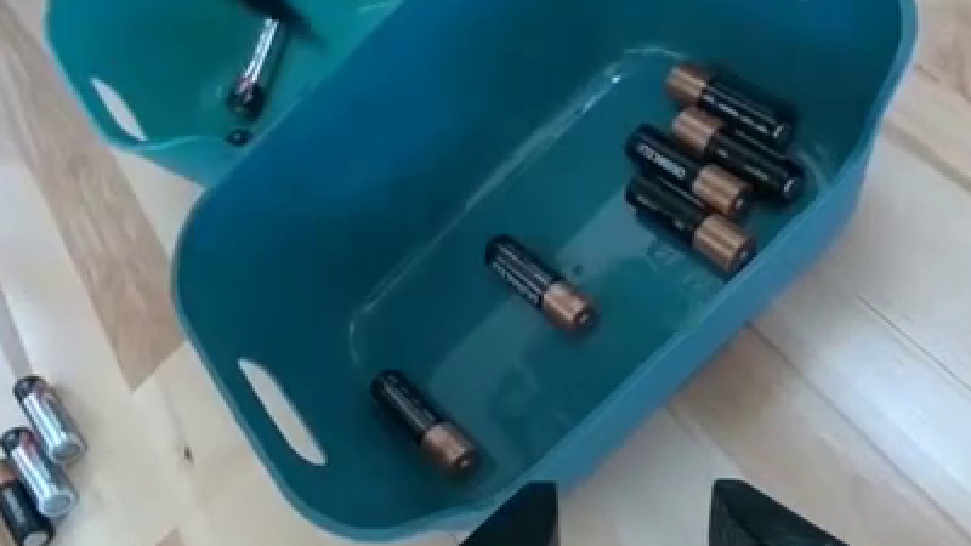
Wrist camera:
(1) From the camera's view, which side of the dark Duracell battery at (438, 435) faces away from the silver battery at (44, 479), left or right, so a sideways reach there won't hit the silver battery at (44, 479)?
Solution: right
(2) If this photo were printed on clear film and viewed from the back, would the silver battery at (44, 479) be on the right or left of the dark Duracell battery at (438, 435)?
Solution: right
